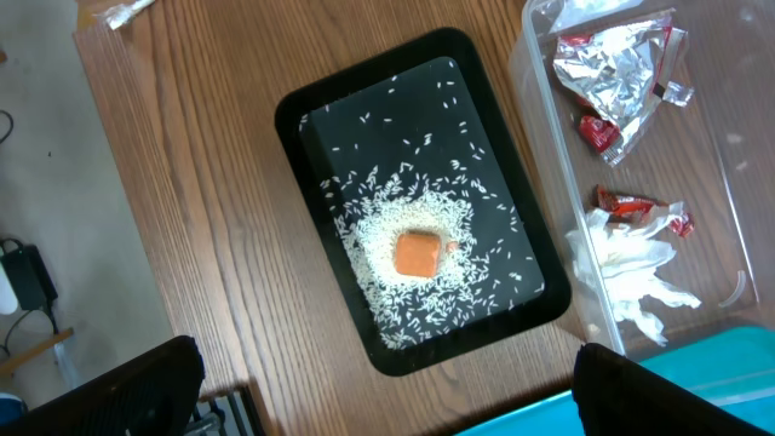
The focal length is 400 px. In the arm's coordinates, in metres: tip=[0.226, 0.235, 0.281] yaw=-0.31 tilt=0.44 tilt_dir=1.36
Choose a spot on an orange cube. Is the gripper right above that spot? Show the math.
Orange cube: at (418, 247)
Where the gripper would land: (400, 251)
Error right in the picture ~ 0.016 m
Error up in the picture ~ 0.004 m
Picture right, in the arm's axes = (cos(yaw), sin(yaw)) = (cos(-0.31), sin(-0.31)) = (0.952, -0.305)
Picture up, in the arm's axes = (-sin(yaw), cos(yaw)) = (0.305, 0.952)
Move = error right * picture right + error up * picture up = 0.016 * (0.952, -0.305) + 0.004 * (0.305, 0.952) = (0.016, -0.001) m
Target = tip + move = (0.226, 0.235) + (0.016, -0.001) = (0.242, 0.234) m
Length of the move = sqrt(0.016**2 + (-0.001)**2) = 0.016 m
Lined up (within 0.02 m)? 0.016 < 0.02, so yes
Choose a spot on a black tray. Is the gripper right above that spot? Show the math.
Black tray: at (445, 42)
Where the gripper would land: (400, 251)
Error right in the picture ~ 0.040 m
Error up in the picture ~ 0.194 m
Picture right, in the arm's axes = (cos(yaw), sin(yaw)) = (cos(-0.31), sin(-0.31)) = (0.952, -0.305)
Picture up, in the arm's axes = (-sin(yaw), cos(yaw)) = (0.305, 0.952)
Move = error right * picture right + error up * picture up = 0.040 * (0.952, -0.305) + 0.194 * (0.305, 0.952) = (0.097, 0.172) m
Target = tip + move = (0.226, 0.235) + (0.097, 0.172) = (0.323, 0.407) m
Length of the move = sqrt(0.097**2 + 0.172**2) = 0.197 m
Lined up (within 0.02 m)? 0.197 >= 0.02, so no
